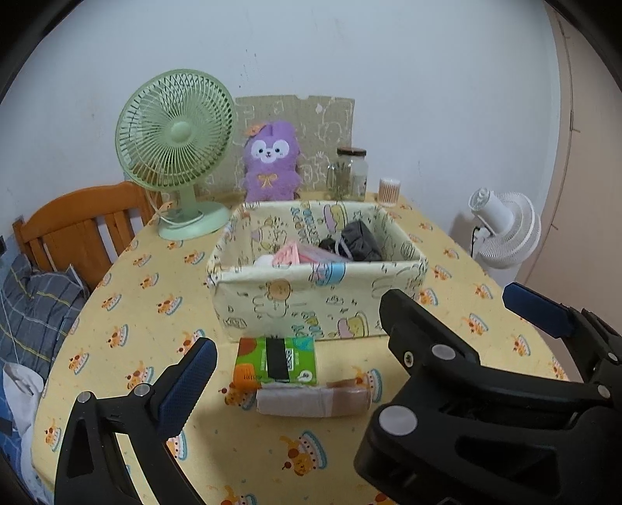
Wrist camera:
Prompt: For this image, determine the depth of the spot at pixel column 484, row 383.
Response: Somewhere near 43 mm.

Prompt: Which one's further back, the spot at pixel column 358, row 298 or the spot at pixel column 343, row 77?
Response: Farther: the spot at pixel column 343, row 77

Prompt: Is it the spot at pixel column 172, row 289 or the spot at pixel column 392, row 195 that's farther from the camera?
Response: It would be the spot at pixel column 392, row 195.

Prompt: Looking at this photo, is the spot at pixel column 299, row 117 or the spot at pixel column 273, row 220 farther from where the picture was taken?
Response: The spot at pixel column 299, row 117 is further.

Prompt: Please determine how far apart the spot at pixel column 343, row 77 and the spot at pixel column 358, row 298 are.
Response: Close to 597 mm.

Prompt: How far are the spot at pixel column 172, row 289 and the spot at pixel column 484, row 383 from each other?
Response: Just about 359 mm.

